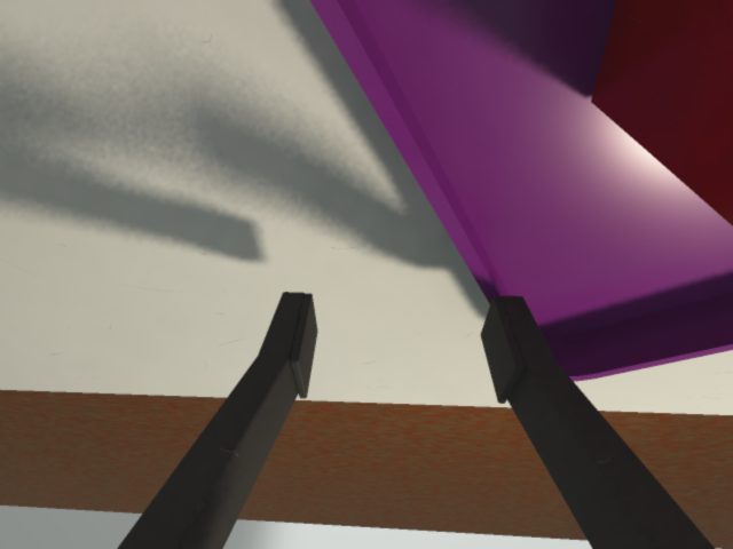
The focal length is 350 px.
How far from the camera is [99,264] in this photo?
0.154 meters

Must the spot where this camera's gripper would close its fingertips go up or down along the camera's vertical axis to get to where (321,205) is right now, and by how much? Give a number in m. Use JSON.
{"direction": "up", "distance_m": 0.039}

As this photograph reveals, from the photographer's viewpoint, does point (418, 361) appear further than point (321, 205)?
Yes

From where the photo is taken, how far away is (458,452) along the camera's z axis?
2.126 metres

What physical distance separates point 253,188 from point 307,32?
52 millimetres

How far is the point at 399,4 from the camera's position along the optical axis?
8.3cm

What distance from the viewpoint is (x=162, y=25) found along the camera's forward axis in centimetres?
9.1

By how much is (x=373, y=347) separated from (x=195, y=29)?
0.147 m

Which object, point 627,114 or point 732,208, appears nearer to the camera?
point 732,208

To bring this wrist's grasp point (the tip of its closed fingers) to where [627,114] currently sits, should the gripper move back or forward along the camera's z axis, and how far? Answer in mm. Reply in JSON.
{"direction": "back", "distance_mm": 46}

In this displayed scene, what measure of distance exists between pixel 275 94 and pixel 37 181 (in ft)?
0.317

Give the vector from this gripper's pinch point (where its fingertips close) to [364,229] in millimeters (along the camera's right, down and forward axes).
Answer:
(-13, -31, 8)

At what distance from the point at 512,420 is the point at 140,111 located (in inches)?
79.67

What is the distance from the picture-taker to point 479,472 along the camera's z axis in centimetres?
235.7

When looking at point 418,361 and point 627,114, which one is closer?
point 627,114

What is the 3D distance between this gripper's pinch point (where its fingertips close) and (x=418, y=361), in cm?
7.8

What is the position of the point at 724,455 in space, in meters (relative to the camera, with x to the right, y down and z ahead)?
(1.961, 0.995, 1.940)

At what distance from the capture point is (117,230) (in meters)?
0.140

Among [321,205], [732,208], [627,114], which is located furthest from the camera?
[321,205]

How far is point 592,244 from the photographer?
0.128 metres

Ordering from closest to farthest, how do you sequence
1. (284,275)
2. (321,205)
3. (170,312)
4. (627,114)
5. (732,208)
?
(732,208) → (627,114) → (321,205) → (284,275) → (170,312)

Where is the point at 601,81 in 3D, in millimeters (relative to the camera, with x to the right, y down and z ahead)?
(58, -48, 88)

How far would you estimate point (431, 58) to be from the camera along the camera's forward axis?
0.090 metres

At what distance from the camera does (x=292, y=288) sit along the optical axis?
15.8 cm

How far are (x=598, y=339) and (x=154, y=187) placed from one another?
0.190 metres

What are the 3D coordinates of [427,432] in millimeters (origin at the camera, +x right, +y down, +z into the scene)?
(338, 876, 1955)

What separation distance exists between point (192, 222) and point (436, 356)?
13.3 centimetres
